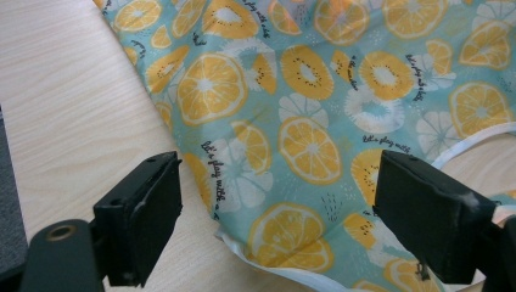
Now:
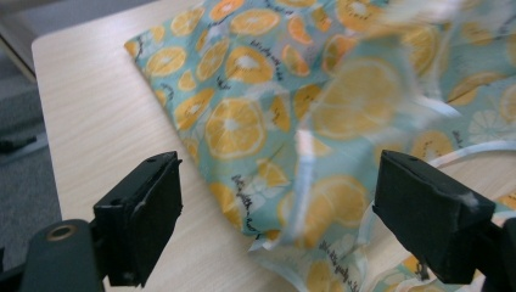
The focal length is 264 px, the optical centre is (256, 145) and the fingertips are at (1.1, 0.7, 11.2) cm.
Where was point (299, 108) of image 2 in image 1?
[288, 71]
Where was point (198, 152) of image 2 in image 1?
[172, 118]
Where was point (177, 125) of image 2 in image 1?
[149, 88]
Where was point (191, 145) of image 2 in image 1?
[164, 109]
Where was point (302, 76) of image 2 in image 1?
[291, 34]
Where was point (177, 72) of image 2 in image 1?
[150, 28]
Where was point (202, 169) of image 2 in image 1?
[176, 137]
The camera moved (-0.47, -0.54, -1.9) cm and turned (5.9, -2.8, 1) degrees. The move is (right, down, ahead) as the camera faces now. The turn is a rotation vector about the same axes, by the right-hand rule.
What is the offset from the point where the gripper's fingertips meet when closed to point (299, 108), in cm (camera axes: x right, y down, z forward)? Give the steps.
In image 1: (288, 71)
Lens distortion: small
Corrected for the turn = (288, 71) rotated by (-5.9, 2.8, -1) degrees = (299, 99)
Shift in y = 99 − 108 = -9 px, too small to triangulate
Estimated depth ≈ 22.3 cm
Right of the camera = (x − centre x) × depth ÷ focal length = (299 − 256) × 22.3 ÷ 264 = 3.6 cm
Down from the camera = (y − centre y) × depth ÷ focal length = (108 − 145) × 22.3 ÷ 264 = -3.1 cm
From the fingertips = (right, down, depth) − fingertips = (3.6, -3.1, 22.3) − (1.1, 0.7, 11.2) = (2.5, -3.8, 11.1) cm
Would the fingertips close on that exact spot? no
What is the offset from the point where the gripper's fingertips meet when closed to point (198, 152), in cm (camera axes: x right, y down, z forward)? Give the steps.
In image 1: (172, 118)
Lens distortion: small, but there's too little parallax to triangulate reliably
Estimated depth ≈ 21.3 cm
Right of the camera = (x − centre x) × depth ÷ focal length = (198 − 256) × 21.3 ÷ 264 = -4.7 cm
Down from the camera = (y − centre y) × depth ÷ focal length = (152 − 145) × 21.3 ÷ 264 = 0.6 cm
From the fingertips = (right, down, depth) − fingertips = (-4.7, 0.6, 21.3) − (1.1, 0.7, 11.2) = (-5.8, -0.1, 10.1) cm
Would the fingertips close on that exact spot? no
